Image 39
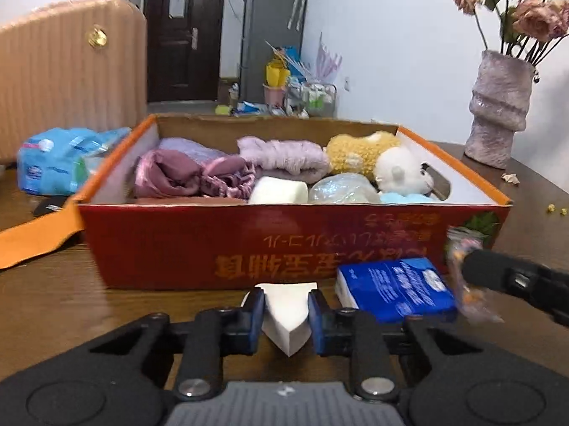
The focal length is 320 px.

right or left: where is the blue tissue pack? right
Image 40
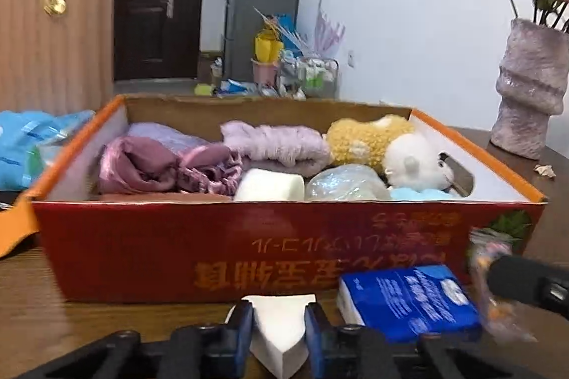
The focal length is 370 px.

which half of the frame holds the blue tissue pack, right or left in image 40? right
